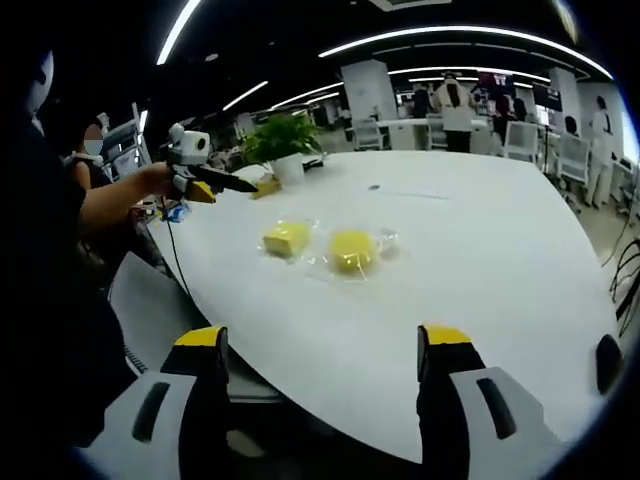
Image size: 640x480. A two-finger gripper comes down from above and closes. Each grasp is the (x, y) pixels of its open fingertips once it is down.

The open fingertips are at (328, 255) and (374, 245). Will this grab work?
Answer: Yes

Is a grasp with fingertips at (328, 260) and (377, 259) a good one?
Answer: Yes

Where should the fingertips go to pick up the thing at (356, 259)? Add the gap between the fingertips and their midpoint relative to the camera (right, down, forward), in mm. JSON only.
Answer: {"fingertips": [[329, 259], [377, 249]], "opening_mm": 90, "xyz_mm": [58, 33, 382]}

